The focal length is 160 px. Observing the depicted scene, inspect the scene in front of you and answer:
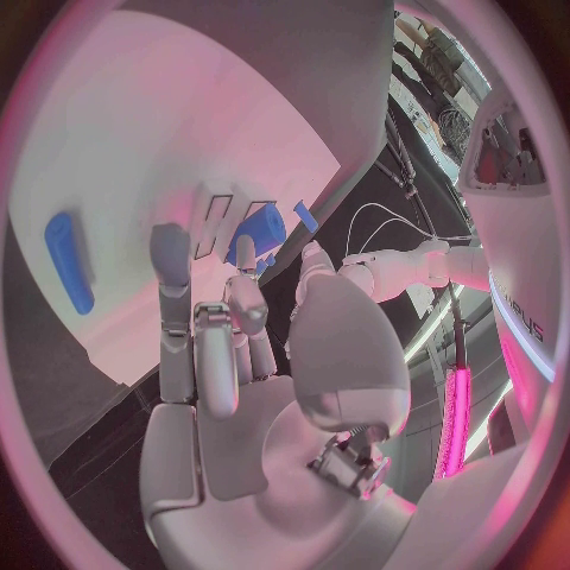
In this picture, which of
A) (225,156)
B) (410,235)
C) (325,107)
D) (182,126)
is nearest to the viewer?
(182,126)

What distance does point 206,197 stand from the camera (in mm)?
94

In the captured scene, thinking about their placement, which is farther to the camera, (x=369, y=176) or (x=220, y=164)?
(x=369, y=176)

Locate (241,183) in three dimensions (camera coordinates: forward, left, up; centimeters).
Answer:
(11.9, 3.1, 6.6)

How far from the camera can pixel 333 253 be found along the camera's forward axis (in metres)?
0.754

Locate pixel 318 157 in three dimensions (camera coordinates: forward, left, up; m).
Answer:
(0.180, -0.051, 0.132)

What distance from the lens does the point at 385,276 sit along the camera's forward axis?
0.341 m

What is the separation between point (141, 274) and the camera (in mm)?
96

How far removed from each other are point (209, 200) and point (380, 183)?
0.743 m

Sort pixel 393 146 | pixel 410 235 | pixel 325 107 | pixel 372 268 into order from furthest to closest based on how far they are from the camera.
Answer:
pixel 410 235 → pixel 393 146 → pixel 372 268 → pixel 325 107

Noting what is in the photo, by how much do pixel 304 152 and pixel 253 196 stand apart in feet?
0.259

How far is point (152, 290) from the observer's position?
0.388ft

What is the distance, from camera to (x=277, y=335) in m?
1.089

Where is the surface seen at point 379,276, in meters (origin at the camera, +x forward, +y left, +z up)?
(0.342, -0.239, 0.016)

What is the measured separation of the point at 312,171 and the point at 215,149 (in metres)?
0.158

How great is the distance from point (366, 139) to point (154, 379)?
106.4 centimetres

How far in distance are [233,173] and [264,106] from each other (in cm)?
4.4

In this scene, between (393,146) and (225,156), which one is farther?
(393,146)

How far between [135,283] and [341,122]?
0.250 m

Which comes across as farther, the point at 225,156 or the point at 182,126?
the point at 225,156

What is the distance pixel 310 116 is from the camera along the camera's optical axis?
112 mm

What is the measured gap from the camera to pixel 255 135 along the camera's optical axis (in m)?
0.092

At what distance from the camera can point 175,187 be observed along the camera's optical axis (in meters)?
0.075
